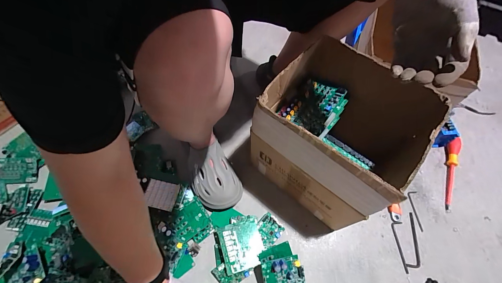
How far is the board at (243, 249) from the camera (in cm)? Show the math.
Edge pixels: (240, 218), (253, 267)
True size: about 13.0 cm
Apparent size = sqrt((253 - 240)^2 + (267 - 218)^2) = 51 px
Focal length: about 230 px
Depth = focal length * true size / apparent size = 230 * 13.0 / 51 = 58.6 cm
